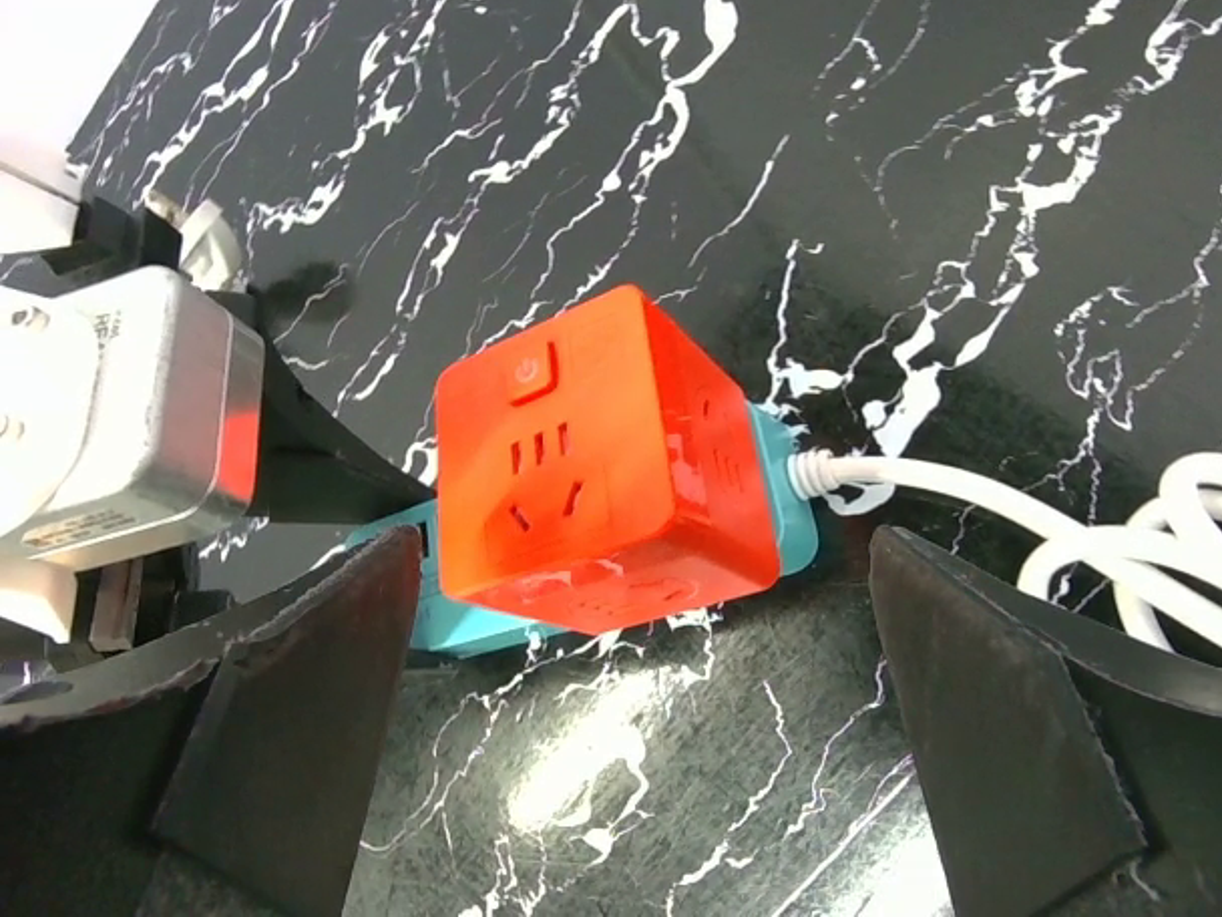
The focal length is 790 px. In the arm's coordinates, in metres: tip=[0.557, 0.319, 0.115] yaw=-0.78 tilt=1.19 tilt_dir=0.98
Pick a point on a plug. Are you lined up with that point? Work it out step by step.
Plug: pixel (603, 467)
Where the gripper would land if lowered vertically: (653, 549)
Offset right in the picture ≈ -0.010 m
Offset up in the picture ≈ 0.017 m
Picture right, in the arm's axes = (cos(yaw), sin(yaw)) = (cos(-0.78), sin(-0.78)) = (0.711, -0.703)
Picture up, in the arm's axes = (-sin(yaw), cos(yaw)) = (0.703, 0.711)
Move = offset right × picture right + offset up × picture up = -0.010 × (0.711, -0.703) + 0.017 × (0.703, 0.711) = (0.005, 0.019) m
Goal = tip + move = (0.557, 0.319) + (0.005, 0.019) = (0.562, 0.338) m
Distance to move = √(0.005² + 0.019²) = 0.01965 m
Lined up (within 0.02 m)? 0.01965 < 0.02, so yes
